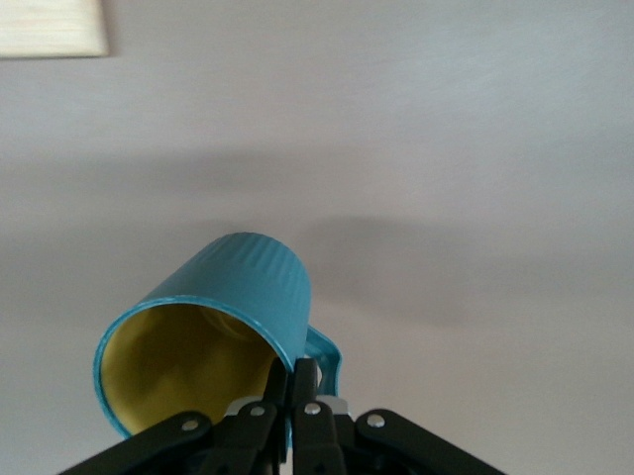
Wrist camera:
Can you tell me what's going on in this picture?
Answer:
A black gripper is at the handle side of a tipped blue mug with a yellow inside, above a plain pale surface with a light wooden piece in the corner.
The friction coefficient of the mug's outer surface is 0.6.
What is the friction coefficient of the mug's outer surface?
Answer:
0.6
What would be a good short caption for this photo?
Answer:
Gripper meets a tipped blue mug
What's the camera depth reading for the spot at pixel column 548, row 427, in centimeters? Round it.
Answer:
34 cm
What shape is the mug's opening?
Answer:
Round
